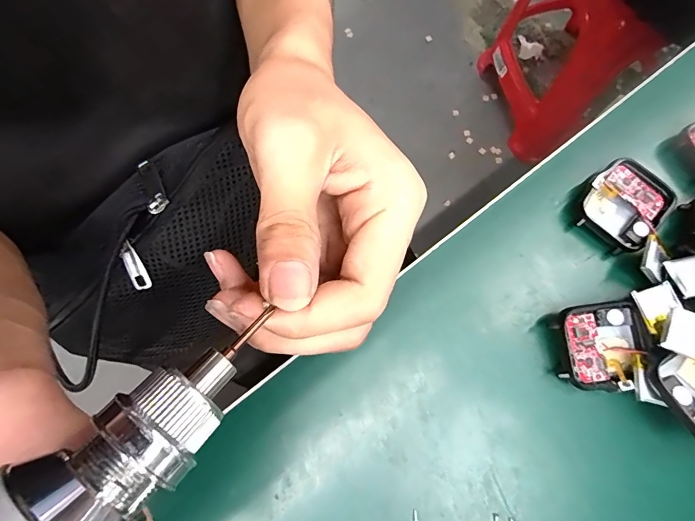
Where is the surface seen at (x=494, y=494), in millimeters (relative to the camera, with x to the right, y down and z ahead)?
(65, 104, 177)

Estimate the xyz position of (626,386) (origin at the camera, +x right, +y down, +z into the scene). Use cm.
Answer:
(12.4, 5.6, 17.4)

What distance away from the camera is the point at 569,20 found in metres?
0.980

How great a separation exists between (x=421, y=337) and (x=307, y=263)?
0.093 m

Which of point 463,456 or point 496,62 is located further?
point 496,62

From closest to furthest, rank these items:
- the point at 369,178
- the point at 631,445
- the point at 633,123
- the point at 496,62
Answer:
1. the point at 369,178
2. the point at 631,445
3. the point at 633,123
4. the point at 496,62

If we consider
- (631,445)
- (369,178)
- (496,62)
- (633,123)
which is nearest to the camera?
(369,178)

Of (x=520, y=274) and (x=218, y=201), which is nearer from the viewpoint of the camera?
(x=520, y=274)

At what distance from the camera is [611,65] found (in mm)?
654

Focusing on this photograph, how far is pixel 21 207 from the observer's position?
9.30 inches

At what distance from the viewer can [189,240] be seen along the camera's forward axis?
0.857ft

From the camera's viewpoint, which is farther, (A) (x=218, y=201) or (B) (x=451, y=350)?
(A) (x=218, y=201)

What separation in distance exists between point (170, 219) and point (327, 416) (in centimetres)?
15.8

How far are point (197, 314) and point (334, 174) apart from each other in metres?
0.189

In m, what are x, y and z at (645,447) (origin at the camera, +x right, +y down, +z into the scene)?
(0.134, 0.084, 0.177)

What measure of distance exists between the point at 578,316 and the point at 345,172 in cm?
13.1

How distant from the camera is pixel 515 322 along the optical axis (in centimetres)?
19.5

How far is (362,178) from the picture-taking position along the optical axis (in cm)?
13.3

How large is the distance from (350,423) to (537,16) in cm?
124.1

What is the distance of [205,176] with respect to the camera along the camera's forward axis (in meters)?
0.256

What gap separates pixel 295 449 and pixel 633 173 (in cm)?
21.6

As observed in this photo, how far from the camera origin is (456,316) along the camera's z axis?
0.644 feet

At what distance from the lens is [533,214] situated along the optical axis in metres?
0.207
